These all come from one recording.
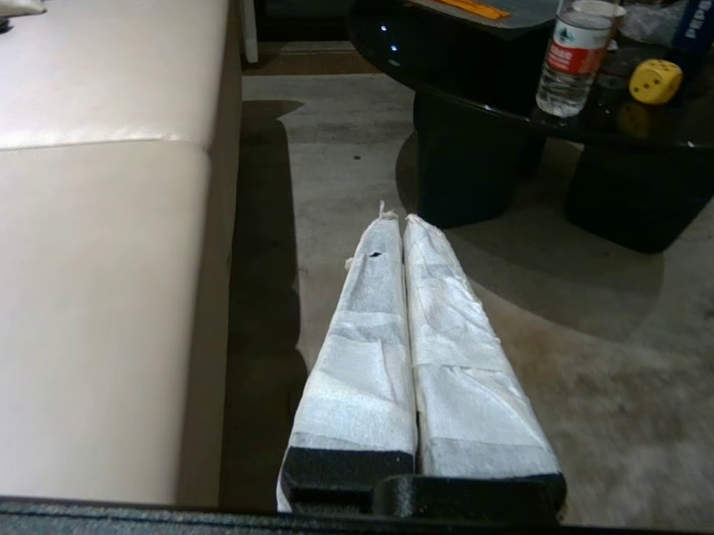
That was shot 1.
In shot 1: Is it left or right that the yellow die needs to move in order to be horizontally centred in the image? left
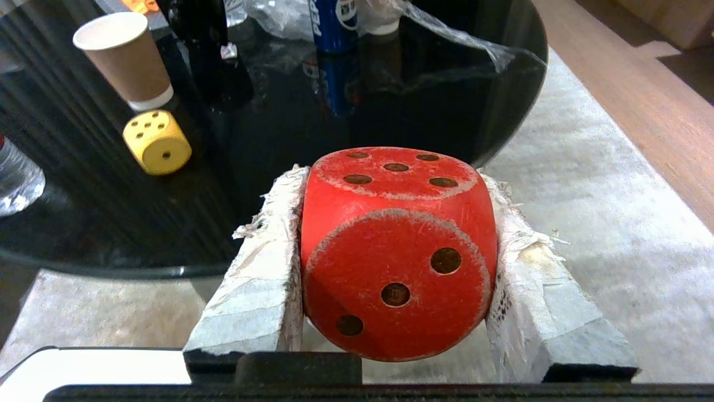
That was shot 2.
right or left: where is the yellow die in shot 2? left
